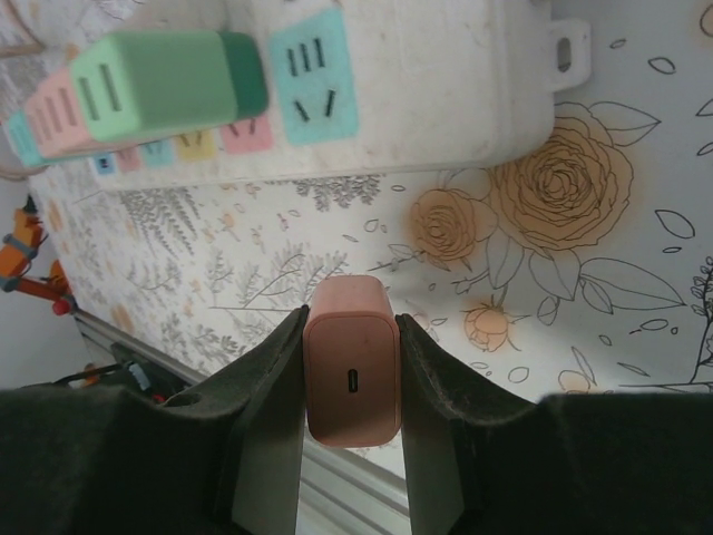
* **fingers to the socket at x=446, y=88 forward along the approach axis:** 16 millimeters.
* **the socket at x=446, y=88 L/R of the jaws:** Right.
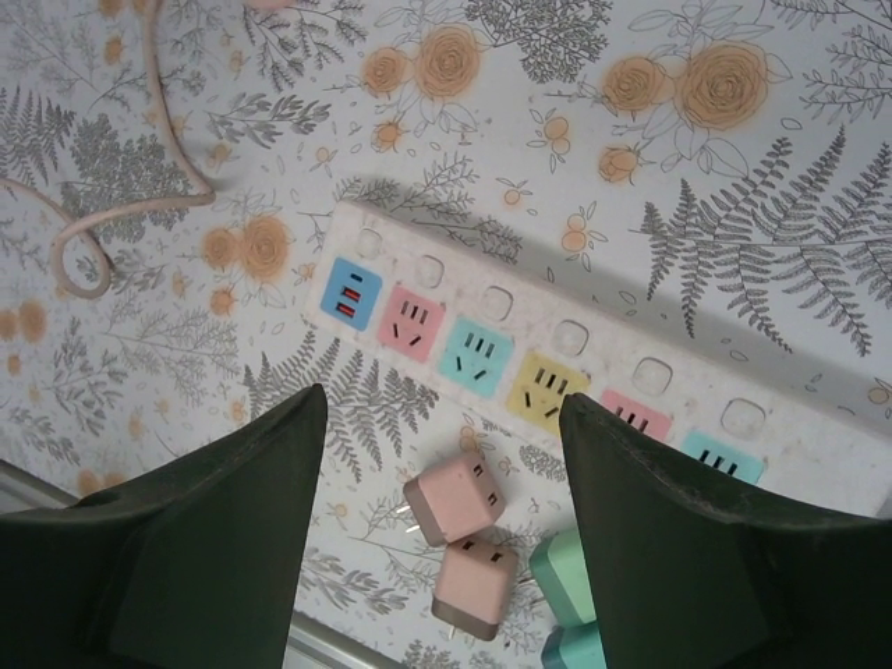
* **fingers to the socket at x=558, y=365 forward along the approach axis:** 82 millimeters.
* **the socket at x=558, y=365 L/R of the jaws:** Right.
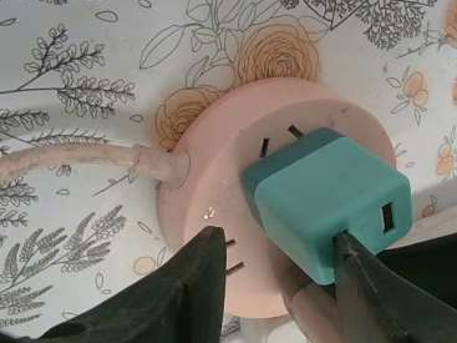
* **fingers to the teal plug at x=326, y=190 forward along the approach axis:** 10 millimeters.
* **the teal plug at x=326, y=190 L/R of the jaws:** Right.
